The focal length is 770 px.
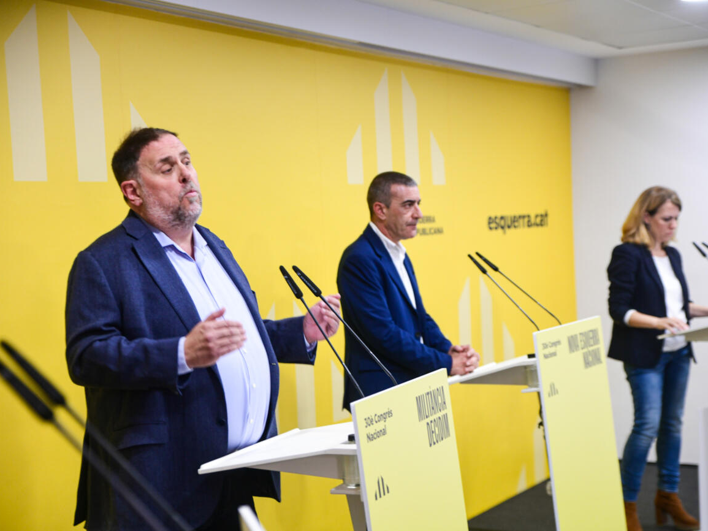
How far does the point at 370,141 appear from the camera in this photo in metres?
4.22

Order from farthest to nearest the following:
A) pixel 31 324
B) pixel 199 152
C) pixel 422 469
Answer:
1. pixel 199 152
2. pixel 31 324
3. pixel 422 469

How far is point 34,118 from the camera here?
272 cm

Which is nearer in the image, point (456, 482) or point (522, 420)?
point (456, 482)

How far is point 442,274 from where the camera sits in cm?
473

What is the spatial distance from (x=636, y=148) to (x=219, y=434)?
481cm

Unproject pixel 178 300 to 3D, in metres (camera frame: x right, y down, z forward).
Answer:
(-0.49, 0.10, 2.13)

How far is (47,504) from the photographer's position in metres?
2.77

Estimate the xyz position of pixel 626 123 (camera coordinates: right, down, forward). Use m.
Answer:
(2.12, -1.11, 5.98)

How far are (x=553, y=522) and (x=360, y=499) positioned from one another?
322cm

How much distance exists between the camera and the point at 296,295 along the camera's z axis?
2.23 m

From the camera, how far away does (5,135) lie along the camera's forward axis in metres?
2.65

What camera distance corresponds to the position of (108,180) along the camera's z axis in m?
2.96

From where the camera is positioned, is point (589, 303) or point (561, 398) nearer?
point (561, 398)

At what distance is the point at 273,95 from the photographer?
3659mm

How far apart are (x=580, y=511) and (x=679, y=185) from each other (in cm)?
360

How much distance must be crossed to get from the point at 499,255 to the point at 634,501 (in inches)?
71.6

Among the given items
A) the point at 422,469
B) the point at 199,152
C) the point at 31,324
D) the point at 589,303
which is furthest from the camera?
the point at 589,303

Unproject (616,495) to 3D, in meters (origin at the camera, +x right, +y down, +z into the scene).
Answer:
(1.10, 0.97, 3.23)

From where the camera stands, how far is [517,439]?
550 cm

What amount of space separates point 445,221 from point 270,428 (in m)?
2.70

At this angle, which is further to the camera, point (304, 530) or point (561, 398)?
point (304, 530)

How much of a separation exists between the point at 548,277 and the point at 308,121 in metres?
2.78
